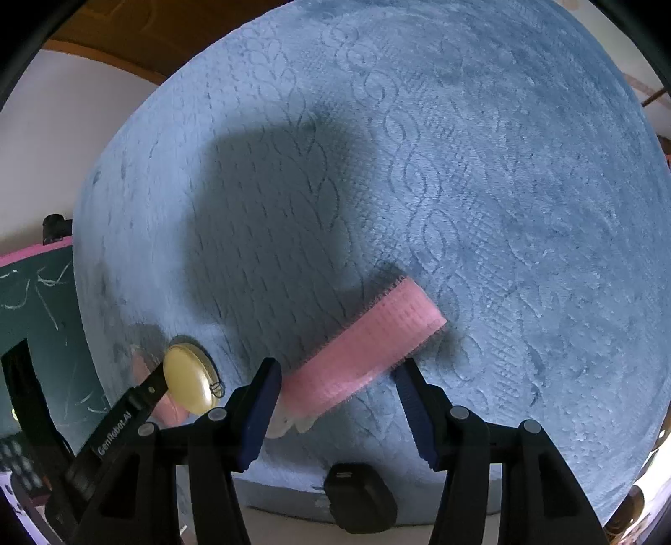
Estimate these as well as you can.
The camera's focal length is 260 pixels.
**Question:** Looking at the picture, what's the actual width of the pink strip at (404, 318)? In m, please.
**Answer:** ~0.024 metres

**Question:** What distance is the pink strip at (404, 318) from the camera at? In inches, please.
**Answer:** ~4.0 inches

